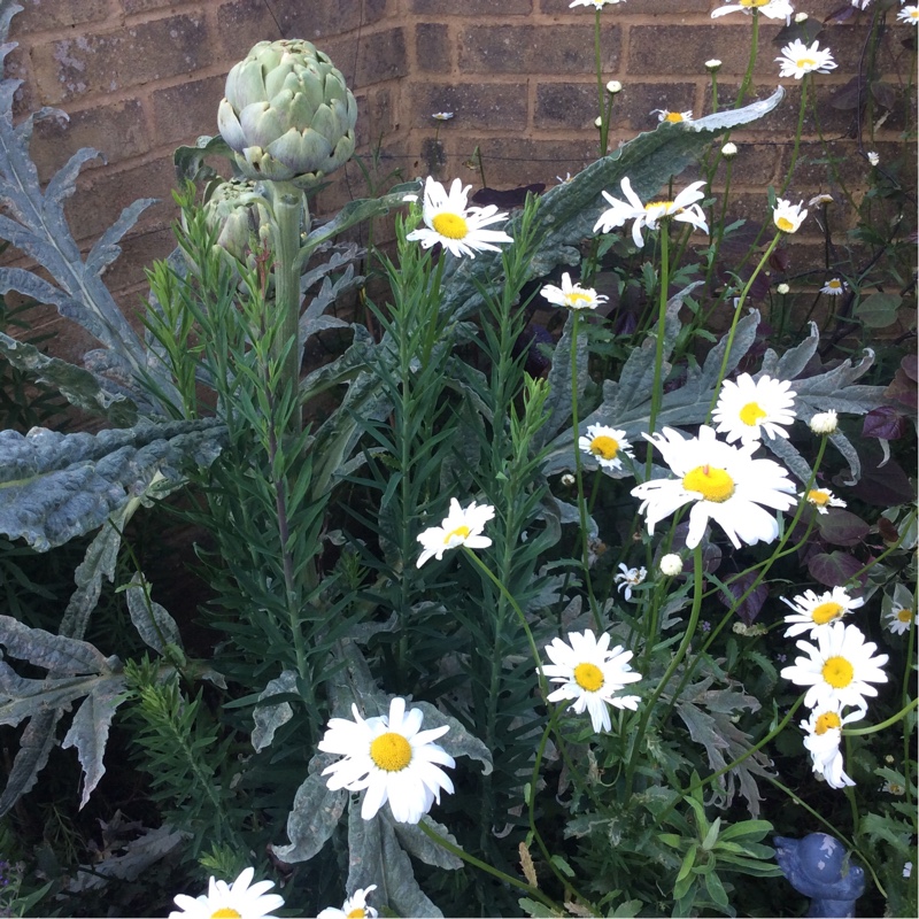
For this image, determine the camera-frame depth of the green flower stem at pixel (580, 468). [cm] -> 102
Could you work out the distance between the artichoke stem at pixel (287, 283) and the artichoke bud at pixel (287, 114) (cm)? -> 14
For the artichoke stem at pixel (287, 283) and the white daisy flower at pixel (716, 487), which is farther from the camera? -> artichoke stem
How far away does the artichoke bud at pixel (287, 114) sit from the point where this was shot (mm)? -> 964
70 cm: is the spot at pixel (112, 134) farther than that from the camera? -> yes
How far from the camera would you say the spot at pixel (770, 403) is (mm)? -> 982
